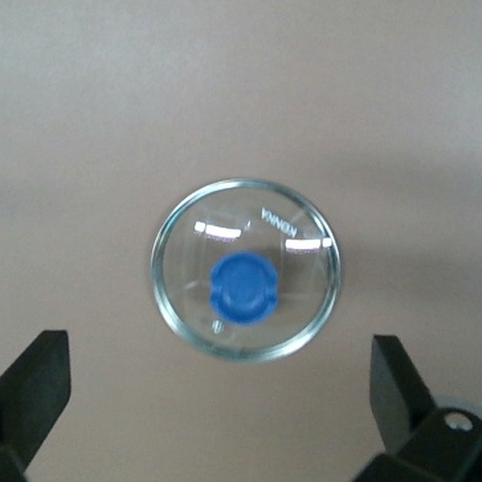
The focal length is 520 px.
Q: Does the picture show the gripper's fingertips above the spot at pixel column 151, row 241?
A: No.
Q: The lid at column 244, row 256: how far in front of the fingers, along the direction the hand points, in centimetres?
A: To be level with the lid at column 244, row 256, the gripper must still advance 25.8 centimetres.
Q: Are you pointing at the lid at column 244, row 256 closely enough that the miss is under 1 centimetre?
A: No
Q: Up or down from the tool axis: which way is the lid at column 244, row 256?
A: In gripper coordinates, pointing straight at the lid at column 244, row 256 requires the gripper to move down.
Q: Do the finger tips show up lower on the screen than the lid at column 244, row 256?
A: Yes.
